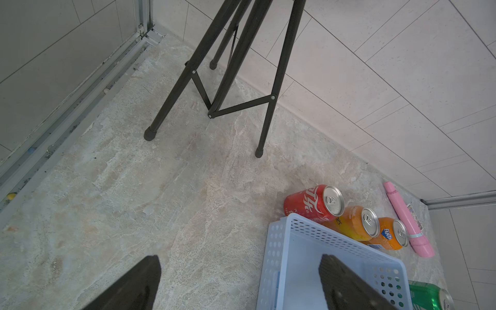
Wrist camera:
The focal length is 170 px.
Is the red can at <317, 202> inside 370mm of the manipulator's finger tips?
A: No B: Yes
B: Yes

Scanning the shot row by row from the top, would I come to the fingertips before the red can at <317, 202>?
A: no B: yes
A: no

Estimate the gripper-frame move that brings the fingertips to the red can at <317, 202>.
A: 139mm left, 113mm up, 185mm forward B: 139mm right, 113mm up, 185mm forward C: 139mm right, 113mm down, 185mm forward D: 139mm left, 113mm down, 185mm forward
C: 139mm right, 113mm down, 185mm forward

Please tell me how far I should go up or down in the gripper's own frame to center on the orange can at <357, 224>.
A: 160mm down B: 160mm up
A: 160mm down

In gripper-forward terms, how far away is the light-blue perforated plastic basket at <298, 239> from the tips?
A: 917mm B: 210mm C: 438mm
B: 210mm

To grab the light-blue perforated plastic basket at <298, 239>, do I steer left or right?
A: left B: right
B: right

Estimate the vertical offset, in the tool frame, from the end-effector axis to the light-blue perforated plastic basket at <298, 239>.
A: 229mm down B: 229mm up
A: 229mm down

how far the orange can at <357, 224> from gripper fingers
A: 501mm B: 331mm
B: 331mm

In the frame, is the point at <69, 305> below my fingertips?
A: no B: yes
B: yes

